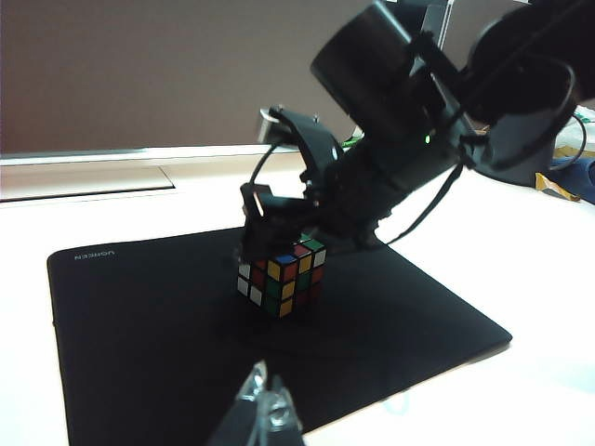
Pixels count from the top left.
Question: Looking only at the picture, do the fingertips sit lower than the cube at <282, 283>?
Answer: yes

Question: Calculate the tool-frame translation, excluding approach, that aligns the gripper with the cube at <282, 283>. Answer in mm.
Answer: 13 millimetres left / 139 millimetres down

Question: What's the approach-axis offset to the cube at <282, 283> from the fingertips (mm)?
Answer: ~224 millimetres

